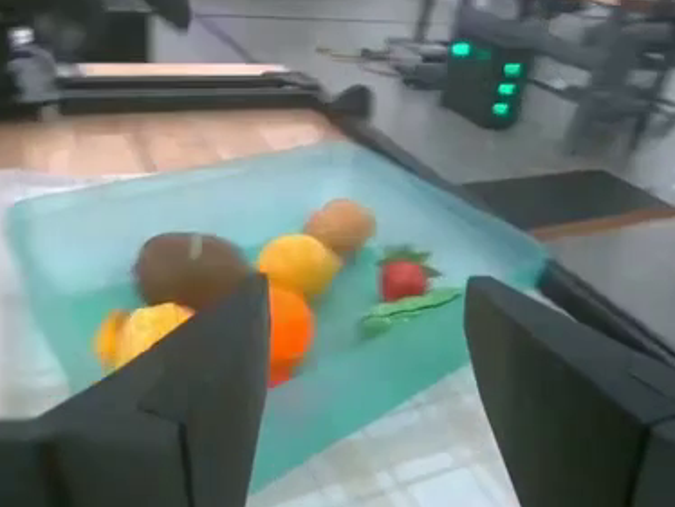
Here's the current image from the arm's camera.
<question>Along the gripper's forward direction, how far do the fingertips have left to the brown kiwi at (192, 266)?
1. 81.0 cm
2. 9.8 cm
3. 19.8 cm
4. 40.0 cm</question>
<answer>3</answer>
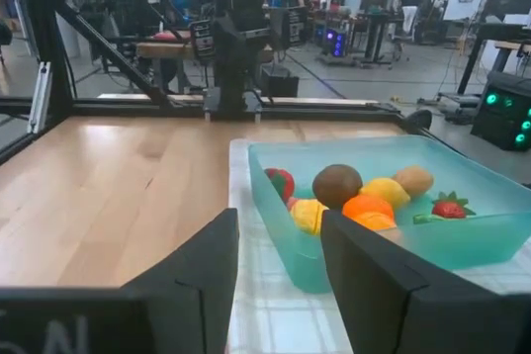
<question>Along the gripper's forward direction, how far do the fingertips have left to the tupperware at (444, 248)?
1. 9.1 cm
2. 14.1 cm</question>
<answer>2</answer>
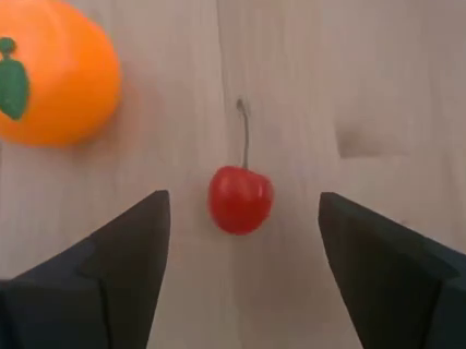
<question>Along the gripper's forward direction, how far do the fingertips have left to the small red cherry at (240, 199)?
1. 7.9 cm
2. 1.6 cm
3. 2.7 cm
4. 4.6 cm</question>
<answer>2</answer>
